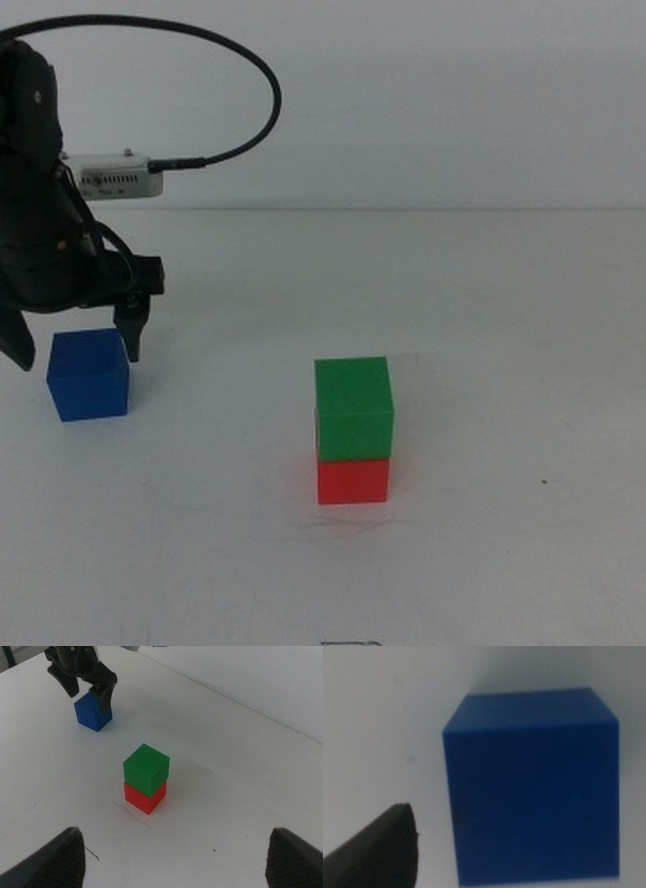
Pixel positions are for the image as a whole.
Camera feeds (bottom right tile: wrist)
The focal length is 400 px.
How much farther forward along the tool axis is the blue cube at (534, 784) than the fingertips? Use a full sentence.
The gripper's remaining advance to be level with the blue cube at (534, 784) is 1.1 centimetres.
